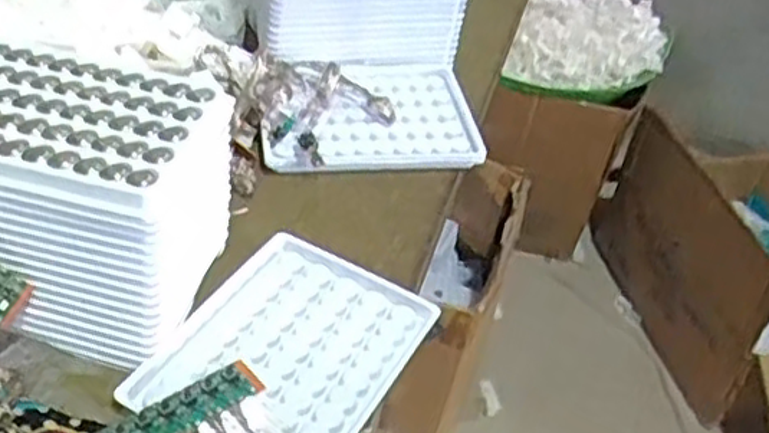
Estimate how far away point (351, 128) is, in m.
0.53
